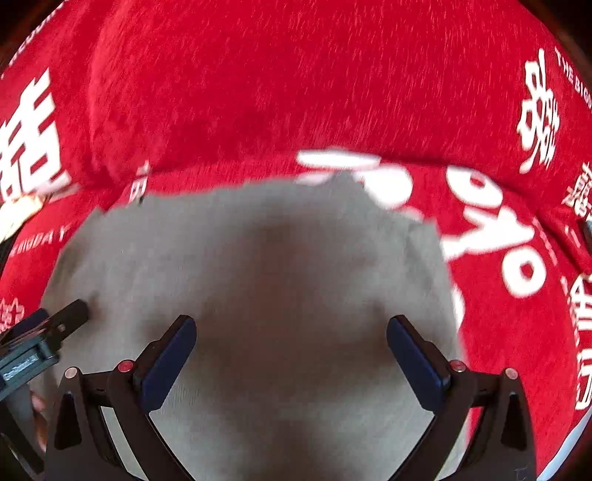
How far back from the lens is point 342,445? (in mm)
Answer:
About 93 mm
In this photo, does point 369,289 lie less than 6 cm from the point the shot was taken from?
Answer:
No
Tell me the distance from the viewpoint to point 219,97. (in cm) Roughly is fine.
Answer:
About 17 cm
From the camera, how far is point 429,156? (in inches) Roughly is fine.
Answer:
About 8 in
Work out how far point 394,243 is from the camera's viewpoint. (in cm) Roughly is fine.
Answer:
About 17 cm
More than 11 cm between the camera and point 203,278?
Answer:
Yes
